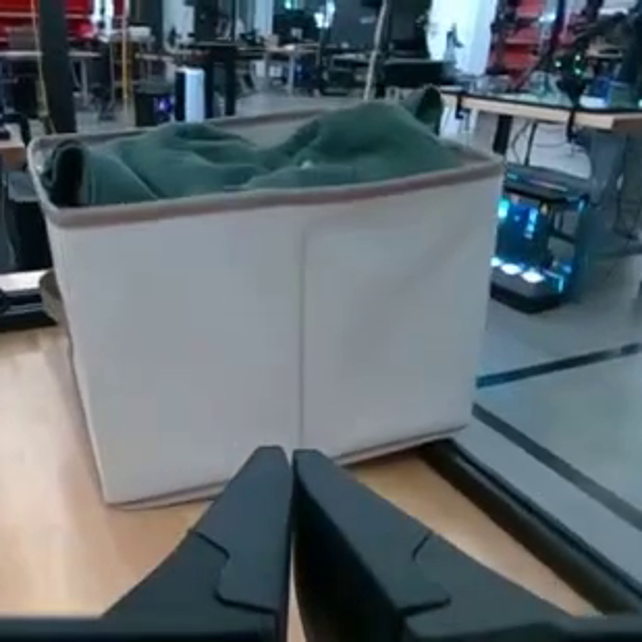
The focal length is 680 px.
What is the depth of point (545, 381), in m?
2.895
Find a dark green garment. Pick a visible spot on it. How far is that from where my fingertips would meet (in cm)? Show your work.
Where the fingertips would meet: at (287, 486), depth ≈ 10.9 cm
Dark green garment: at (370, 142), depth ≈ 49.6 cm
Ahead = object depth - fingertip depth = 49.6 - 10.9 = 38.7 cm
Right of the fingertips ≈ 9.9 cm
Down from the fingertips ≈ -18.7 cm
Distance = √(ahead² + right² + down²) = √(38.7² + 9.9² + (-18.7)²) = 44.1 cm
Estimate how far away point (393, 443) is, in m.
0.525
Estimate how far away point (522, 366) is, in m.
3.000
